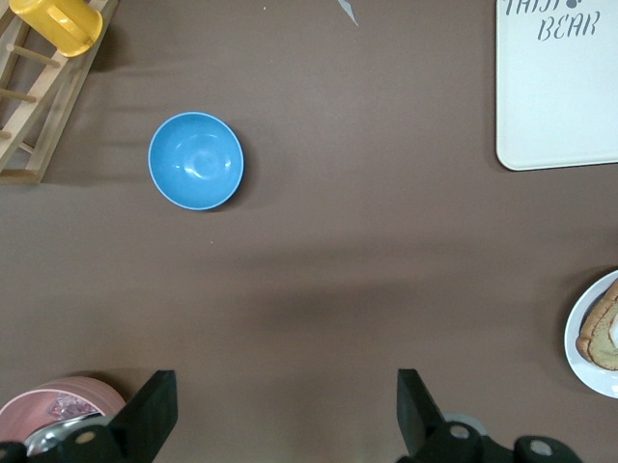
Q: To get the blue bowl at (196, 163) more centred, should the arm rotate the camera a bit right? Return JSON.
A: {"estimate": "no"}
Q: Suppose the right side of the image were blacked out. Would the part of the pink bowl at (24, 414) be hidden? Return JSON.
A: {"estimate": "no"}
